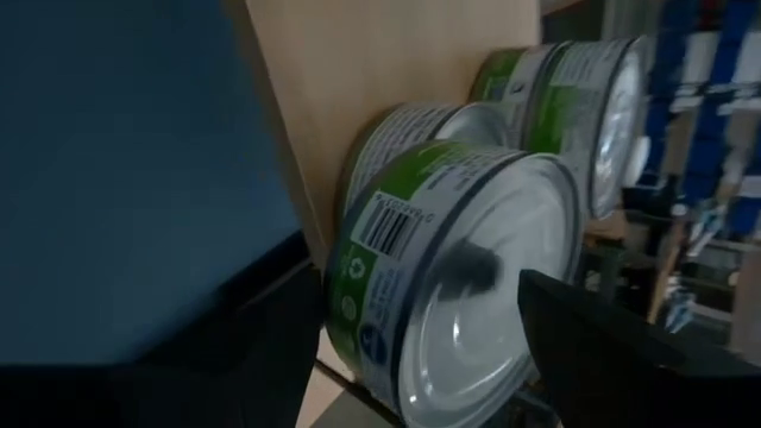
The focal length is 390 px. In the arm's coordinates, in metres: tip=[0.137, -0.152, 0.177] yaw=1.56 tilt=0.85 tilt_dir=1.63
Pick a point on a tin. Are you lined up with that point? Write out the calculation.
Tin: at (465, 268)
Spot straight below the gripper: (420, 282)
Offset right in the image ≈ 0.001 m
Offset up in the image ≈ 0.008 m
Image right, in the arm's axes = (cos(yaw), sin(yaw)) = (cos(1.56), sin(1.56)) = (0.011, 1.000)
Image up, in the arm's axes = (-sin(yaw), cos(yaw)) = (-1.000, 0.011)
Move = offset right × image right + offset up × image up = 0.001 × (0.011, 1.000) + 0.008 × (-1.000, 0.011) = (-0.008, 0.001) m
Goal = tip + move = (0.137, -0.152) + (-0.008, 0.001) = (0.129, -0.151) m
Distance to move = √((-0.008)² + 0.001²) = 0.008 m
Lined up (within 0.02 m)? 0.008 < 0.02, so yes
